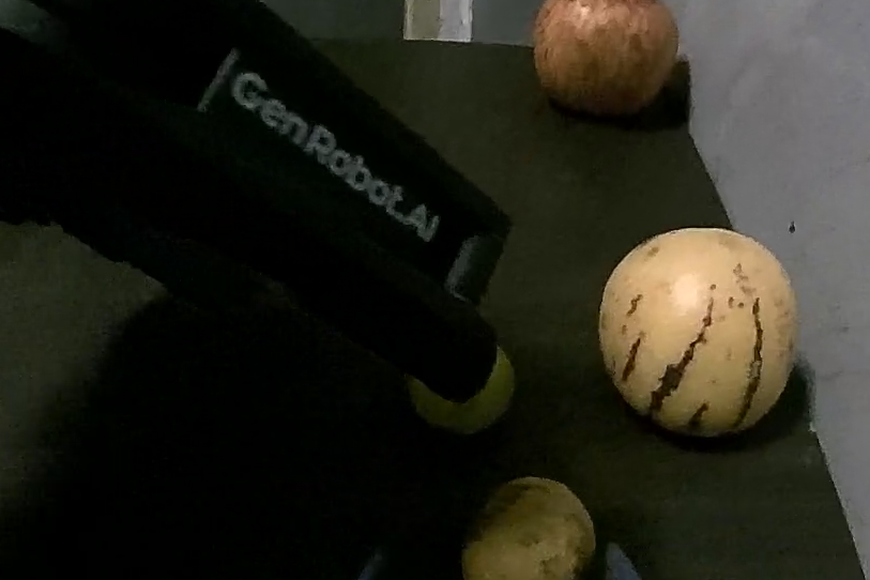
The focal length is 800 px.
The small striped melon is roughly 0.050 m across.
